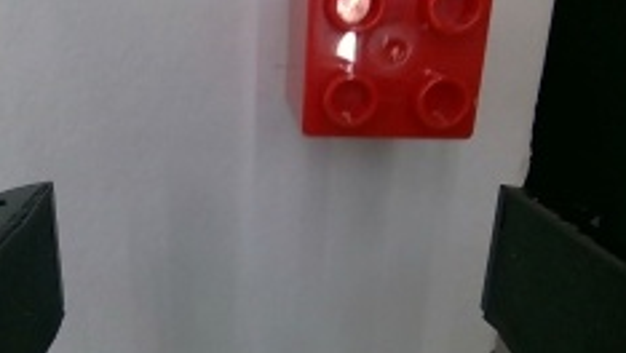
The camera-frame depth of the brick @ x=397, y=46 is 4 in.
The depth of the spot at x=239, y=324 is 6 in.
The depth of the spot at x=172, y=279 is 6 in.
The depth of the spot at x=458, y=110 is 4 in.
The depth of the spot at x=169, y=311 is 6 in.
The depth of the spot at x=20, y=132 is 6 in.
